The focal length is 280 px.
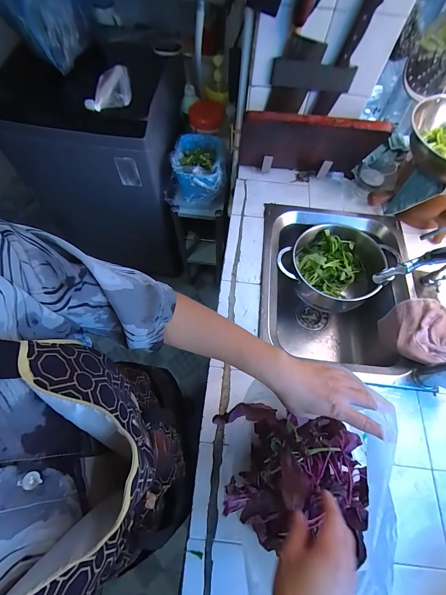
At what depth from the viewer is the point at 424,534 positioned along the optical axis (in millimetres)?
499

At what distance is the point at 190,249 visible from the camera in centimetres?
130.0

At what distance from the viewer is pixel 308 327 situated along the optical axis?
35.17 inches

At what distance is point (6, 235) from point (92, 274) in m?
0.081

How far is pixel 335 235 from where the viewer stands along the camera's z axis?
2.626ft

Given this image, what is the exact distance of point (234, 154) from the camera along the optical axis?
32.95 inches

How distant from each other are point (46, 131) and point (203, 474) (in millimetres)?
968

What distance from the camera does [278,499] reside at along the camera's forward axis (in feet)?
1.430

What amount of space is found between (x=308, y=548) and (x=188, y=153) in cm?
104.9

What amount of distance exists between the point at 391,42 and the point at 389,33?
2.0 centimetres

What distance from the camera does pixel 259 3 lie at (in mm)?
517

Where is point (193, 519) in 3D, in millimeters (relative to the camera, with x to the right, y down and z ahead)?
(-53, 400, 500)

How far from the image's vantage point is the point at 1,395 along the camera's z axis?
0.681 ft

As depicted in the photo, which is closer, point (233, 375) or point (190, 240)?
point (233, 375)

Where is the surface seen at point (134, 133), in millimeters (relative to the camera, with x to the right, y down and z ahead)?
(-249, -462, 784)

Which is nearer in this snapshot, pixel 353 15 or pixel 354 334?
pixel 353 15

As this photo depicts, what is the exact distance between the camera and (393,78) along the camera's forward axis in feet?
2.346

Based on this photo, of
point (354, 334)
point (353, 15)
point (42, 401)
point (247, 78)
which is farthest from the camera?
point (354, 334)

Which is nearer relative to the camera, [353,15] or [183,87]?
[353,15]

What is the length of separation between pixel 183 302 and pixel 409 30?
71.6 cm

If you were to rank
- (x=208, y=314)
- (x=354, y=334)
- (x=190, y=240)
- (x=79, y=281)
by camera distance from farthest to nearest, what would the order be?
1. (x=190, y=240)
2. (x=354, y=334)
3. (x=208, y=314)
4. (x=79, y=281)

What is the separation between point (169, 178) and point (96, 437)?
903 millimetres

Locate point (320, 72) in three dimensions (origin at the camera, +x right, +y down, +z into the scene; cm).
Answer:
(22.2, -51.2, 63.2)
